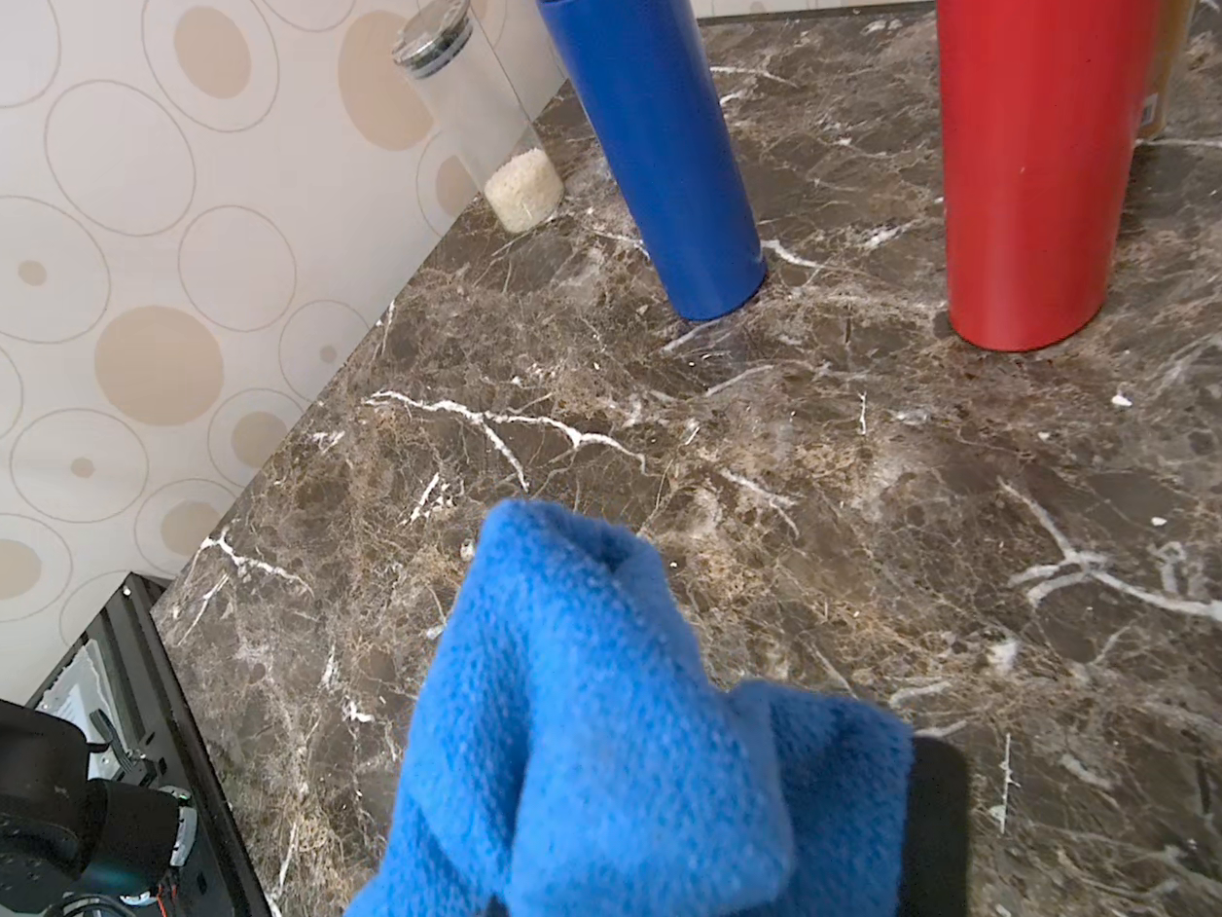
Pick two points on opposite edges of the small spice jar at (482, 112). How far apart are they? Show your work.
Physical span ≈ 6.1 cm
Endpoints: (445, 131), (516, 96)
Span in pixels = √((516 − 445)² + (131 − 96)²) = 79 px
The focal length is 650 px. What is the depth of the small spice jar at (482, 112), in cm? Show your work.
Distance from the camera = focal length × physical span / span in pixels = 650 × 6.1 / 79 = 50.2 cm
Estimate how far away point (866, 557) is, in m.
0.313
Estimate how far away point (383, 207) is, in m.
0.677
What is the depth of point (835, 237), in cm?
40.7
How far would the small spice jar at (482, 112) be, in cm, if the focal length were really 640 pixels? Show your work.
Distance from the camera = focal length × physical span / span in pixels = 640 × 6.1 / 79 = 49.4 cm
